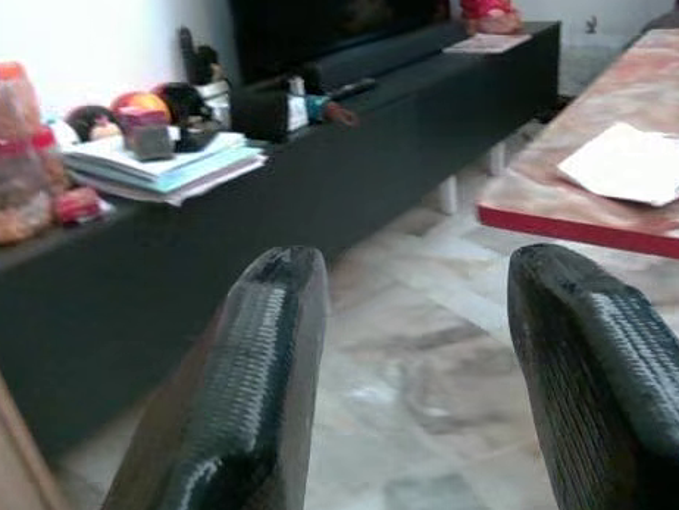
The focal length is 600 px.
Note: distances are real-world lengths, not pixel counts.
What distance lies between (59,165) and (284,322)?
1.135 m

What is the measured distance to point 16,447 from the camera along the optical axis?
2.604ft

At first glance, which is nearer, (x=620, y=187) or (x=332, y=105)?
(x=620, y=187)

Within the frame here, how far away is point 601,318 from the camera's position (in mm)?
68

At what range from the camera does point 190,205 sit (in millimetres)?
1064

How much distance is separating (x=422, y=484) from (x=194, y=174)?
0.698 m

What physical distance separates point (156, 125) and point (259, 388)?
1060 millimetres

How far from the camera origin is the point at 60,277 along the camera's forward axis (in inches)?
36.46

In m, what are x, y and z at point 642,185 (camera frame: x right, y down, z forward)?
(0.235, -0.053, 0.447)

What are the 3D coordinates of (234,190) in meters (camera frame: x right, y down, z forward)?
(-0.196, -0.123, 1.133)

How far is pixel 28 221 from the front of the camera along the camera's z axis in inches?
37.50

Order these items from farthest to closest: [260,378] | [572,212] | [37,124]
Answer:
[37,124]
[572,212]
[260,378]

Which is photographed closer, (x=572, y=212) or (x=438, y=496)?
(x=572, y=212)

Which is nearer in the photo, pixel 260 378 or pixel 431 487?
pixel 260 378

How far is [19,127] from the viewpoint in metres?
0.946

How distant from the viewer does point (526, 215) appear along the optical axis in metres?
0.461

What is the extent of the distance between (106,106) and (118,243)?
49.6 centimetres

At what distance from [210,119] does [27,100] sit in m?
0.320

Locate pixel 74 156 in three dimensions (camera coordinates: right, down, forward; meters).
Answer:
(-0.480, -0.180, 1.103)

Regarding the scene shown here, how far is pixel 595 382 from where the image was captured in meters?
0.064

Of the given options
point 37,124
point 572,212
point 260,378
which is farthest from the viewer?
point 37,124

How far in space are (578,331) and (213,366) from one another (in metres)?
0.041

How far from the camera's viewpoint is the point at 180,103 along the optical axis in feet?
3.965
